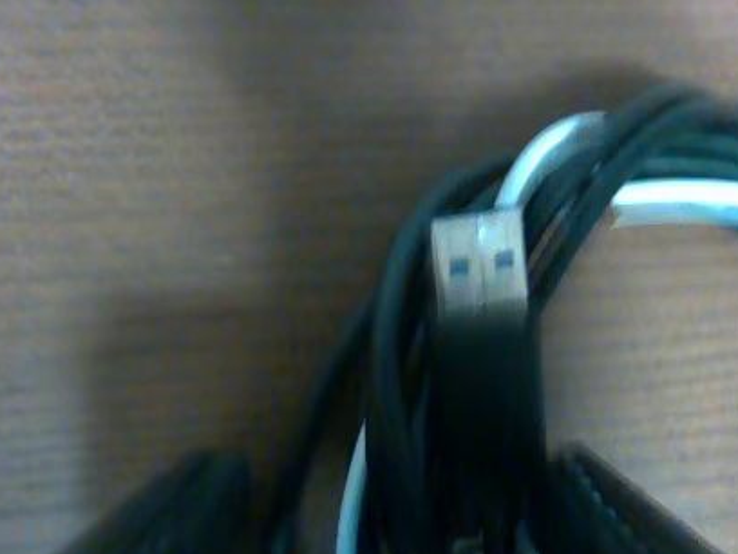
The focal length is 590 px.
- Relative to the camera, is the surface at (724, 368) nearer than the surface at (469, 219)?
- No
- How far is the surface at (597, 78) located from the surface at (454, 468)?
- Roughly 8.0 cm
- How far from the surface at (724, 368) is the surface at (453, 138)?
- Roughly 6.8 cm
